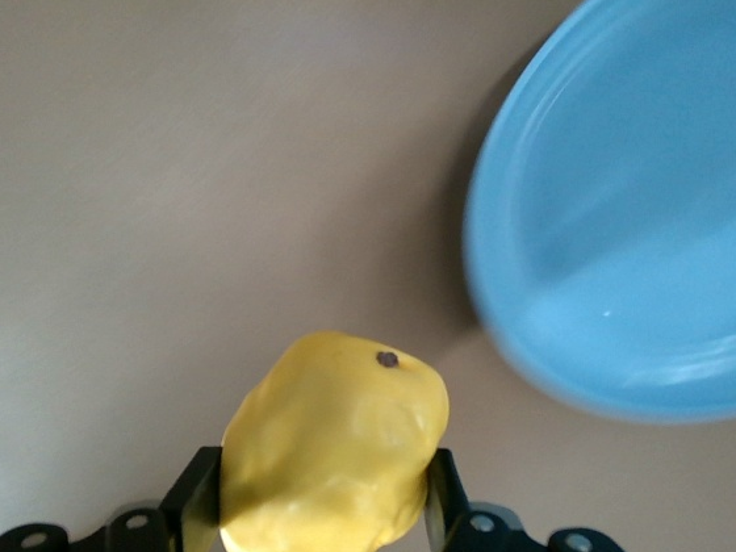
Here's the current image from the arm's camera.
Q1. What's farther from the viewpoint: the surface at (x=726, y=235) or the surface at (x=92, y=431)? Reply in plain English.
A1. The surface at (x=92, y=431) is more distant.

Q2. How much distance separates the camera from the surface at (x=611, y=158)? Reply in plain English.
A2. Its depth is about 197 millimetres.

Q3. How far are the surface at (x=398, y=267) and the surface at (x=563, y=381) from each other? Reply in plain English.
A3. ~93 millimetres

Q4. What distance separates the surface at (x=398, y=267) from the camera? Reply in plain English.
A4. 230 millimetres.

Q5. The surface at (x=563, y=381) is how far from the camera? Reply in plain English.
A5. Looks like 235 millimetres.

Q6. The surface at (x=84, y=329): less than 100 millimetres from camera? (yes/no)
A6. no

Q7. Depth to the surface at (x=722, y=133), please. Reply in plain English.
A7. Roughly 192 millimetres.

